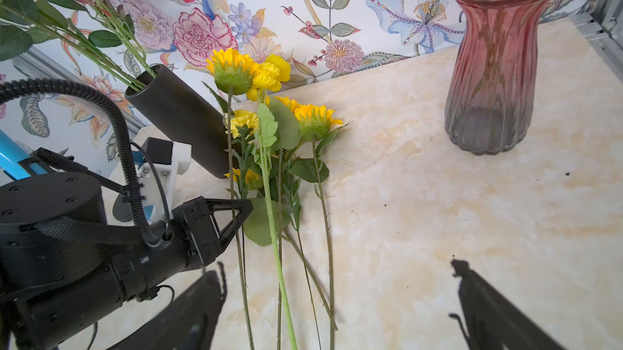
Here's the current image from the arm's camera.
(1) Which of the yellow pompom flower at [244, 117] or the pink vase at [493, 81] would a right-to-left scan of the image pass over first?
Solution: The pink vase.
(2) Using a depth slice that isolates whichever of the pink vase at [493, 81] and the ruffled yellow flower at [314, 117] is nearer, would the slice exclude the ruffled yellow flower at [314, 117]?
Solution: Yes.
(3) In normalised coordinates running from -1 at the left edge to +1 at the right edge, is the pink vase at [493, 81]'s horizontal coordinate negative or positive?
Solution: Positive.
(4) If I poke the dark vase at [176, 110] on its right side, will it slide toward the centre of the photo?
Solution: No.
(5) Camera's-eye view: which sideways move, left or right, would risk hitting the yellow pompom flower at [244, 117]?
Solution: Left.
